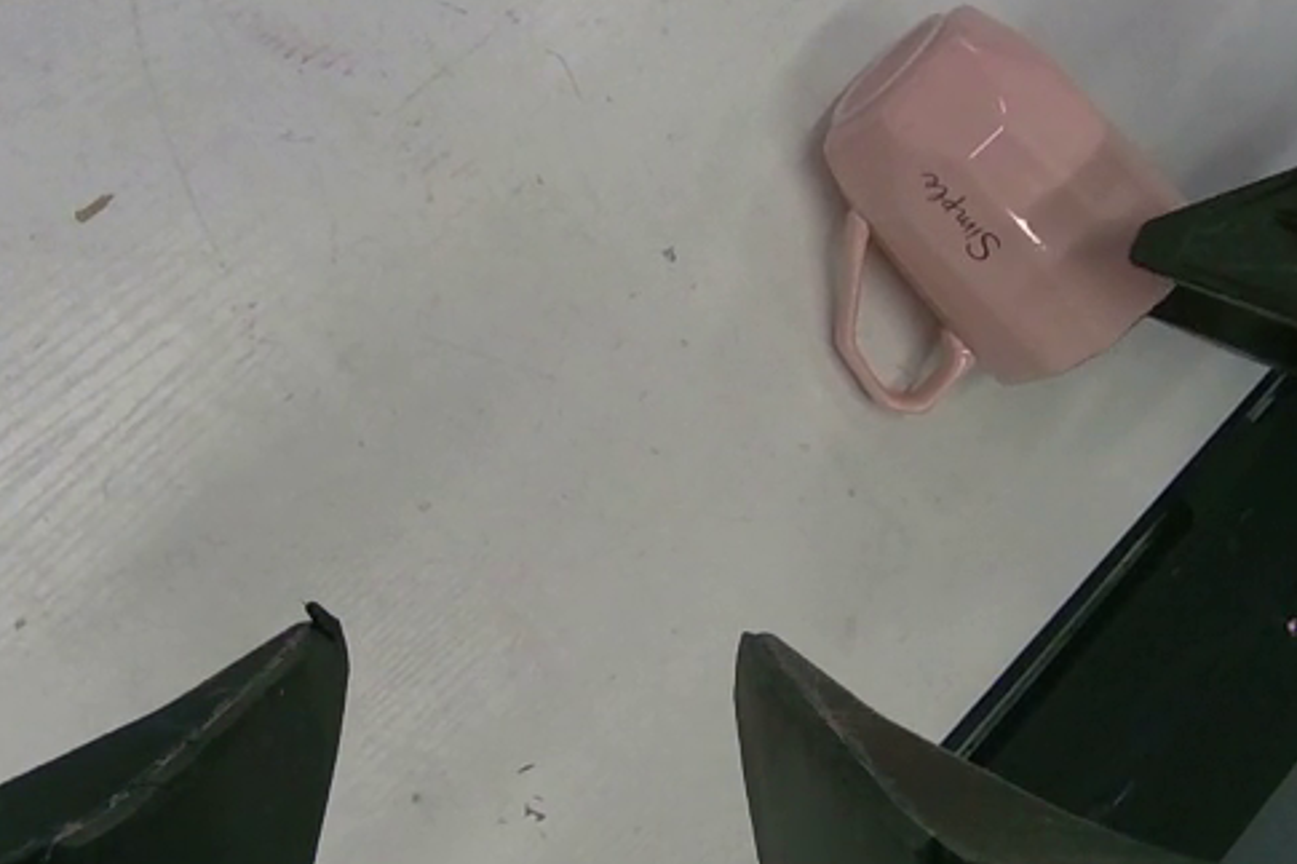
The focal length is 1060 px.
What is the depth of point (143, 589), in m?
0.317
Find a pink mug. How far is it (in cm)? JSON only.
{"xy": [988, 177], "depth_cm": 33.3}
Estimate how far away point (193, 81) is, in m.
0.311
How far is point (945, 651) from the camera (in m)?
0.421
